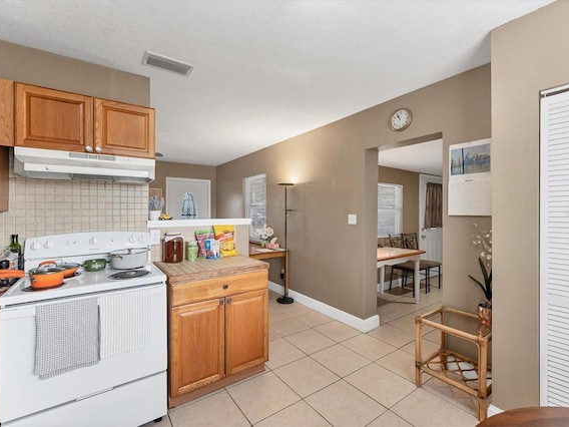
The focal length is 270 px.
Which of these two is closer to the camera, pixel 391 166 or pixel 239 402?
pixel 239 402

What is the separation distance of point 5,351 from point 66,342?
247mm

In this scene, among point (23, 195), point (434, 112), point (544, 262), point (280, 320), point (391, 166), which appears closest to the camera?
point (544, 262)

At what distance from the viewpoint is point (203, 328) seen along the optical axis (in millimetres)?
1899

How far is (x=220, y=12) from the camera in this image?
60.2 inches

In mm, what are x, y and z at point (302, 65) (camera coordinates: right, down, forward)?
(135, -1148, 2097)

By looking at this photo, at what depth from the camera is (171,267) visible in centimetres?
208

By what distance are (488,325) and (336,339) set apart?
4.61 feet

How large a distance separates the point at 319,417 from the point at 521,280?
1496mm

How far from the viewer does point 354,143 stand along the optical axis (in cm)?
312

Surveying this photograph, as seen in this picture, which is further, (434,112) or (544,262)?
(434,112)

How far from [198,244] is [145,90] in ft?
4.56

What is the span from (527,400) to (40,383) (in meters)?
2.65

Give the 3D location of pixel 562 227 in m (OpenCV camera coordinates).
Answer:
(1.46, 0.07, 1.44)

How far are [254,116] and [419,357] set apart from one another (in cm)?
286

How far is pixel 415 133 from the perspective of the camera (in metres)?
2.53

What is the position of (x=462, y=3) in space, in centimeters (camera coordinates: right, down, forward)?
(97, -115, 149)

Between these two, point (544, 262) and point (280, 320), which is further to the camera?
point (280, 320)

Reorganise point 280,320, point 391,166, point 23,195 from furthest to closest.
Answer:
point 391,166 > point 280,320 > point 23,195

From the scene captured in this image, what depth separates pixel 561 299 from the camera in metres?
1.44

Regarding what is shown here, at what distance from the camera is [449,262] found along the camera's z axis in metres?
2.29

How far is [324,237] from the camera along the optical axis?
3.56 m

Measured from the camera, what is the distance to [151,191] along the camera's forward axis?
4.81 meters
